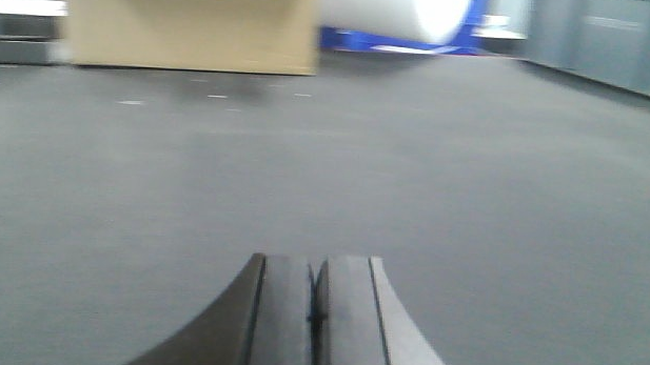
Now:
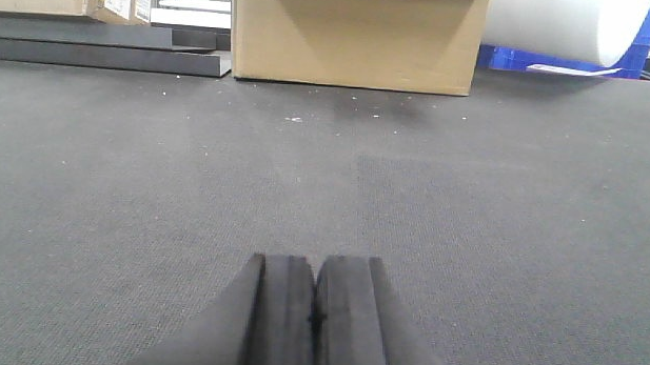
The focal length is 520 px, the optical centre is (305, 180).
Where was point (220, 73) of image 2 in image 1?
[55, 61]
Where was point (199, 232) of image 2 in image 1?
[3, 218]
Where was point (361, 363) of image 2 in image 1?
moved
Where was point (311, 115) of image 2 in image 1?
[149, 98]
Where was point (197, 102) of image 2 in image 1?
[24, 91]
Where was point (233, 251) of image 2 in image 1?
[38, 232]
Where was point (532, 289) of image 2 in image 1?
[327, 235]
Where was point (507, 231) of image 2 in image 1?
[317, 190]
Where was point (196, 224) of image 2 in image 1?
[1, 210]
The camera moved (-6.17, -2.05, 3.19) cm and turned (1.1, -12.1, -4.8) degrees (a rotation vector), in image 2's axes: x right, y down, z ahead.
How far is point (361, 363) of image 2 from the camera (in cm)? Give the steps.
Same point in image 1: it moved, so can't triangulate
Estimated depth ≈ 8.0 cm
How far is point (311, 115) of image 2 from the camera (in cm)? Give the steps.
Same point in image 1: (149, 98)
Lens distortion: small
With the camera's turn undone = (149, 98) rotated by (-1.1, 12.1, 4.8) degrees = (270, 103)
Shift in x = 270 - 311 = -41 px
Pixels from centre = 270 - 305 = -35 px
Depth = (focal length · move right - pixels from centre · move ahead) / shift = (520 · (-6.17) - (-35) · 3.19) / (-41) = (-3208.4 - (-111.65)) / (-41) = -3096.75 / (-41) = 75.5 cm
